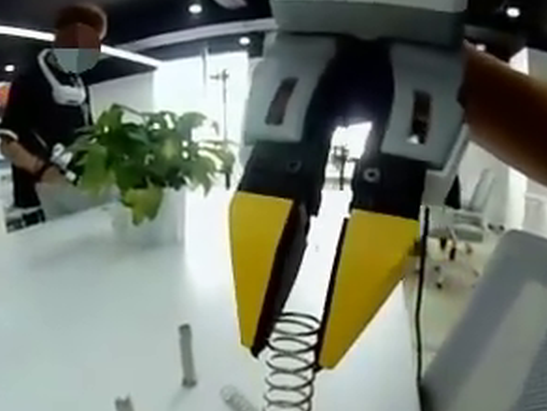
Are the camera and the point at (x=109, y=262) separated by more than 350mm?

Yes.

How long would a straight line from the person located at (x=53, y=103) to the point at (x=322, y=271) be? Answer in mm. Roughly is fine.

Estimated: 1223mm.

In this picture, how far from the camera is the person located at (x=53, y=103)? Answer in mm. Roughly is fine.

It's 1297mm away.

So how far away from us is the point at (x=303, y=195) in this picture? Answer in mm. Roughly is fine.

The camera is 125mm from the point at (x=303, y=195).

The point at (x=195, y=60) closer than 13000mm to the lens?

Yes.

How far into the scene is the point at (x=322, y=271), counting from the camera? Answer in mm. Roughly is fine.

Somewhere near 669mm.

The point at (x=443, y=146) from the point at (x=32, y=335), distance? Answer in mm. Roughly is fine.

They're about 495mm apart.

